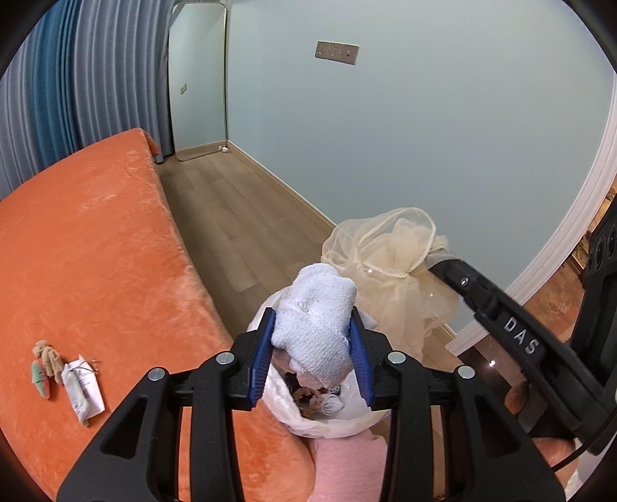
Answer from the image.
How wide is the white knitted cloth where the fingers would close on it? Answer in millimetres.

I'd say 32 millimeters.

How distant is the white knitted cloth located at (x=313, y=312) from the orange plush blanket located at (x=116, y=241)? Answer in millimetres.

Best guess: 579 millimeters.

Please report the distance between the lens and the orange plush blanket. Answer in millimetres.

It's roughly 435 millimeters from the lens.

